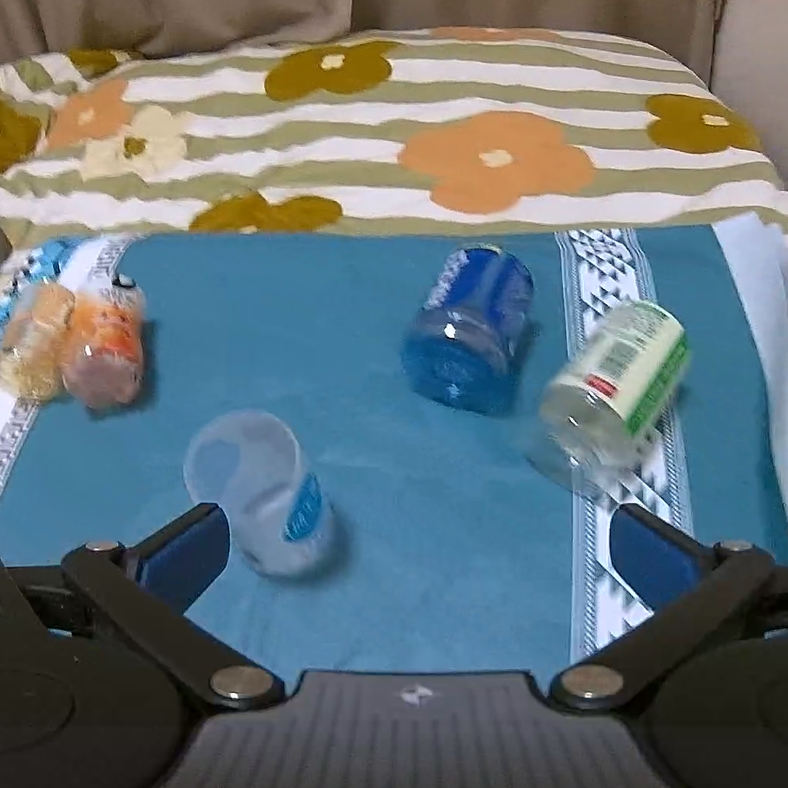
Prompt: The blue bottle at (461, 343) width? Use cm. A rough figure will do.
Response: 7 cm

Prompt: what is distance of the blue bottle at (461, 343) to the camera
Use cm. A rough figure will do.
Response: 34 cm

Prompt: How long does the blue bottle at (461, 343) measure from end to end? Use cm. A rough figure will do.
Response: 10 cm

